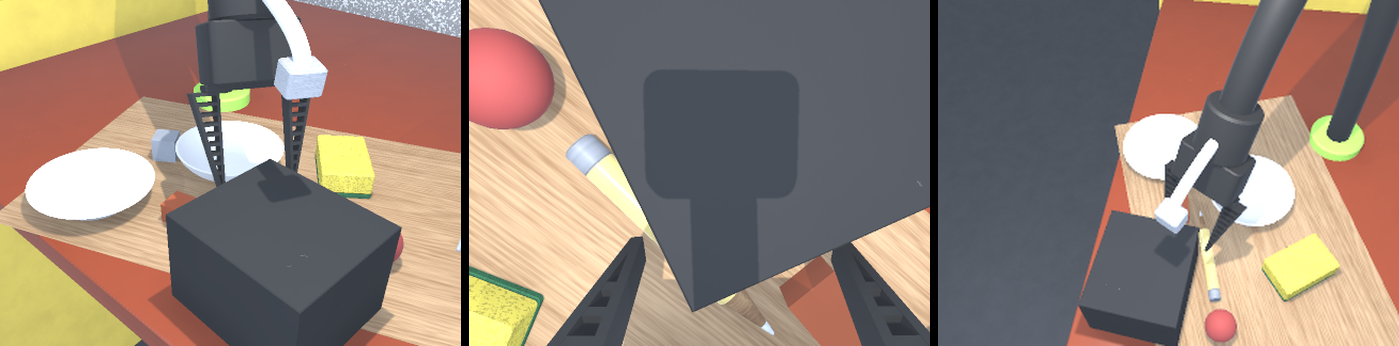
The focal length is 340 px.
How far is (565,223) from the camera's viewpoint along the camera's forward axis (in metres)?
0.19

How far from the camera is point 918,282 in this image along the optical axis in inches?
7.43

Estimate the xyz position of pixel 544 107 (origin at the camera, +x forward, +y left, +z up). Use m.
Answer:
(0.163, 0.070, 0.030)

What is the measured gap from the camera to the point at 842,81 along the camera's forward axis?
8.5 centimetres

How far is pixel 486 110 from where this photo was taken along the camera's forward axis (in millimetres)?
147

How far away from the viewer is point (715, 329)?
0.20m

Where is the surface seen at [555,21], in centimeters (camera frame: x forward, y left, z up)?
(8.6, 3.4, 3.7)

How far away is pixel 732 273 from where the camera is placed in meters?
0.09

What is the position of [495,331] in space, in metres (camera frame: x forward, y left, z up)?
(0.164, 0.092, -0.072)

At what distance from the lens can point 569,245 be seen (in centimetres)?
19.3

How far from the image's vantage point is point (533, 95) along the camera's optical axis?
0.500 feet

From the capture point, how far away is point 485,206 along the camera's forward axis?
19.1cm
